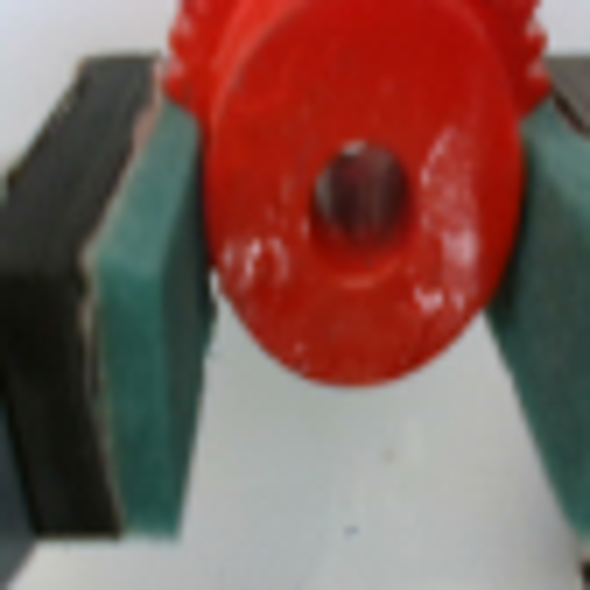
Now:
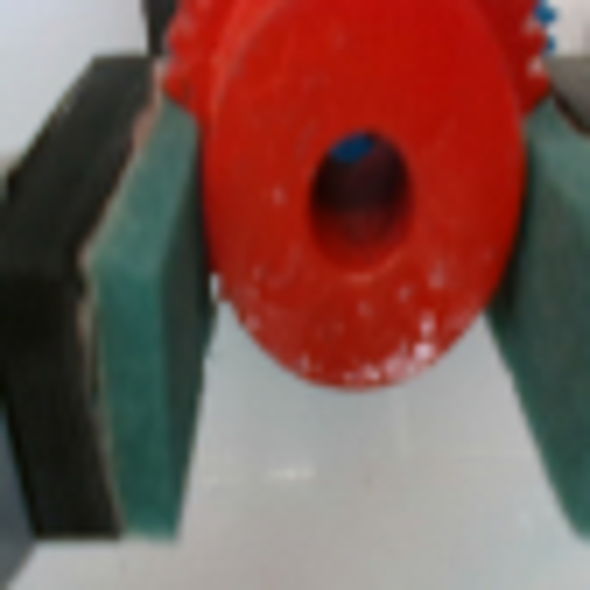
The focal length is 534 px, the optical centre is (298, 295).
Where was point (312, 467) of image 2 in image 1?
[354, 512]
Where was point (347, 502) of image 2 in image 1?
[388, 541]
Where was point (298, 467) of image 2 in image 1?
[340, 513]
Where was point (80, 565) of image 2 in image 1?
out of view
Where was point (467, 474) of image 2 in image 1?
[503, 502]
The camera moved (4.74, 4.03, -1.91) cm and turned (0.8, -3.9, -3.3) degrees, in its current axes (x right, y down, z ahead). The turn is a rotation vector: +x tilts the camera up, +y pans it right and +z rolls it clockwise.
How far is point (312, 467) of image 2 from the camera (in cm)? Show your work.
Same point in image 1: (354, 512)
Lens distortion: too large to triangulate
Depth ~ 39.4 cm
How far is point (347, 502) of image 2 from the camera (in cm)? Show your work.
Same point in image 1: (388, 541)
Lens distortion: too large to triangulate
Depth ~ 40.6 cm
